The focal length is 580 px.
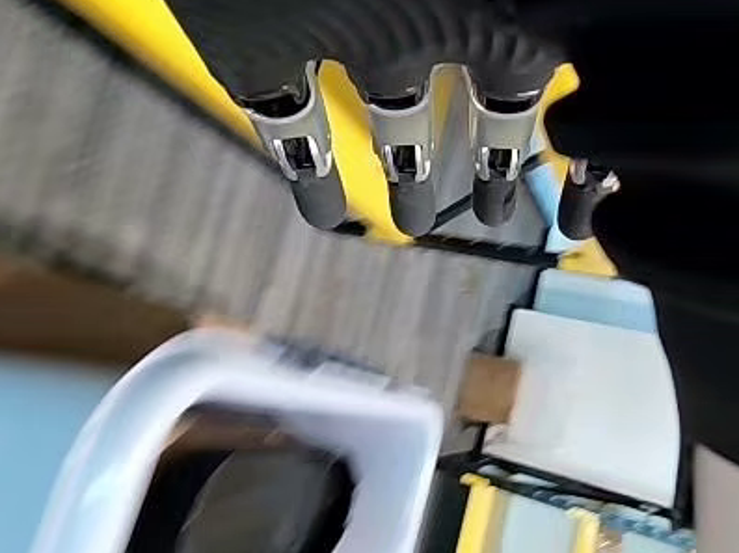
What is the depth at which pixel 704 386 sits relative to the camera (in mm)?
65

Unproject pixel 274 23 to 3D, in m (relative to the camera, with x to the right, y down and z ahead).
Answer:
(-0.012, -0.034, 0.086)

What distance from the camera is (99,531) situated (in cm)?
22.9

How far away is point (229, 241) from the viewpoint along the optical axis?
36.82 inches

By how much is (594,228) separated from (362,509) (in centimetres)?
54.6

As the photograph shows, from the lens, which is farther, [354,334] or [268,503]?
[354,334]

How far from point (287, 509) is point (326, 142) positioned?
40.7 cm

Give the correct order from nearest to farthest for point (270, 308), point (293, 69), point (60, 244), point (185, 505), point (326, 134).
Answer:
point (293, 69)
point (326, 134)
point (185, 505)
point (60, 244)
point (270, 308)

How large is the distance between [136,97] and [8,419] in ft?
1.825

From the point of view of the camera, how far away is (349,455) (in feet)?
1.872

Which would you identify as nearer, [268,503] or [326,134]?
[326,134]

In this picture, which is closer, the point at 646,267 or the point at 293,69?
the point at 646,267

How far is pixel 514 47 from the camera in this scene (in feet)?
0.260

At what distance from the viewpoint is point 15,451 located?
315 millimetres

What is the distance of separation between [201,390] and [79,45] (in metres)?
0.606

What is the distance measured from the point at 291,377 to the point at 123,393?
0.107 metres

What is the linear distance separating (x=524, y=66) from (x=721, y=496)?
6.8 centimetres

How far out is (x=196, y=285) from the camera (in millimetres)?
894

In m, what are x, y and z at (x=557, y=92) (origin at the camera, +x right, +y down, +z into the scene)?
(0.097, -0.094, 0.304)

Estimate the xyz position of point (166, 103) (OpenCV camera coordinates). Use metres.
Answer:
(-0.256, -0.218, 0.828)

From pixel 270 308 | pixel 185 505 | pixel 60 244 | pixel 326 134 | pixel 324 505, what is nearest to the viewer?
pixel 326 134

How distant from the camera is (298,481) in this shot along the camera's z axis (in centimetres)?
49.1

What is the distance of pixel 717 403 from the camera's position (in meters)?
0.064
